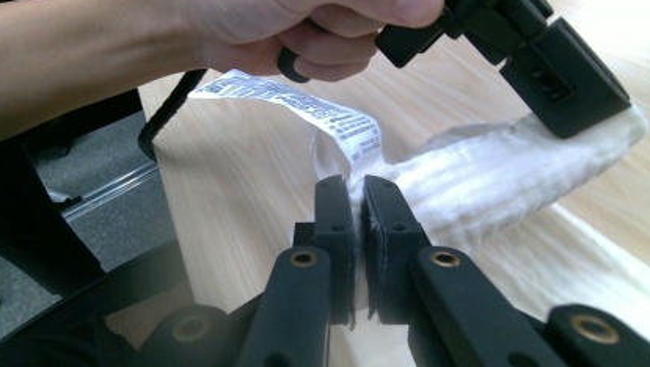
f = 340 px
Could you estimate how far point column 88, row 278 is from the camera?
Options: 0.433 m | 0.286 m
0.433 m
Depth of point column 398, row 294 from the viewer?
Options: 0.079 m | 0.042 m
0.079 m
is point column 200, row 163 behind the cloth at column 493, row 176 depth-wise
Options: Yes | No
Yes
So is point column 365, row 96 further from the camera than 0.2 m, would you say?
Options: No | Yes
Yes
